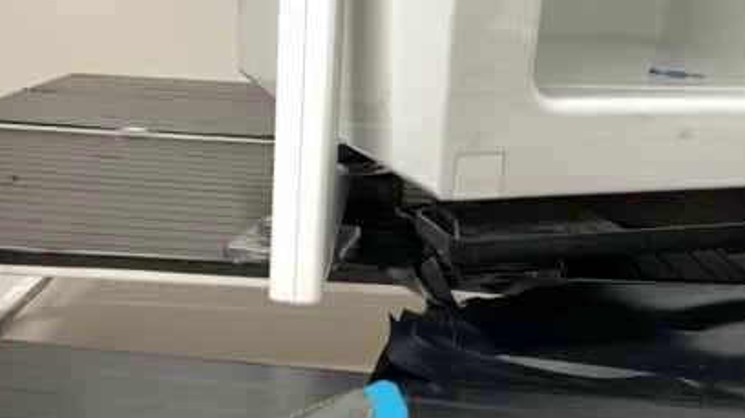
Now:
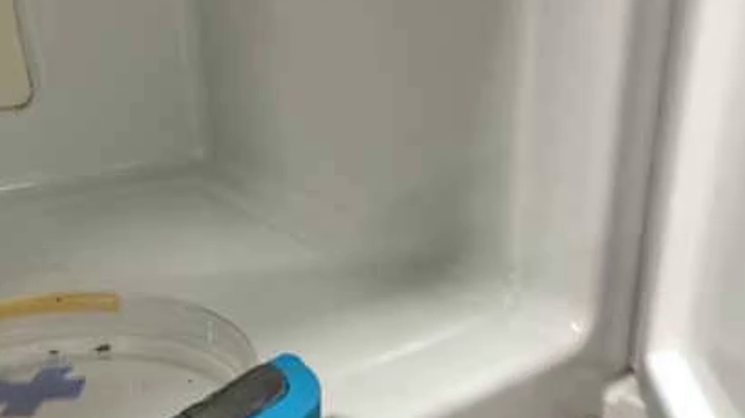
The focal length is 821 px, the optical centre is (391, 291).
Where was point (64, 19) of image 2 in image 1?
out of view
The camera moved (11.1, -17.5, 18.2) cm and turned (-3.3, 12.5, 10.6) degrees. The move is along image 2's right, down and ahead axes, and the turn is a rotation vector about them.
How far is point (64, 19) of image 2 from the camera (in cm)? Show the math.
Same point in image 1: out of view, so can't triangulate
Estimated depth ≈ 35.6 cm
